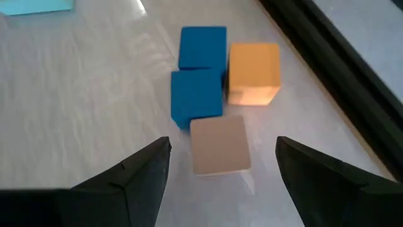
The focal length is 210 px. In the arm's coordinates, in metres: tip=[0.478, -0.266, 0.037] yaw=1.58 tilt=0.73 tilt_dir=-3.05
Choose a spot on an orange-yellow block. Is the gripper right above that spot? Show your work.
Orange-yellow block: pixel (253, 73)
Going straight down, the gripper lands at: (220, 157)
Error right in the picture ≈ 0.018 m
Error up in the picture ≈ 0.041 m
Picture right, in the arm's axes = (cos(yaw), sin(yaw)) = (cos(1.58), sin(1.58)) = (-0.009, 1.000)
Picture up, in the arm's axes = (-sin(yaw), cos(yaw)) = (-1.000, -0.009)
Move = error right × picture right + error up × picture up = 0.018 × (-0.009, 1.000) + 0.041 × (-1.000, -0.009) = (-0.041, 0.018) m
New position = tip + move = (0.478, -0.266) + (-0.041, 0.018) = (0.437, -0.248) m
Length of the move = √((-0.041)² + 0.018²) = 0.045 m
Lined up (within 0.02 m)? 0.045 ≥ 0.02, so no
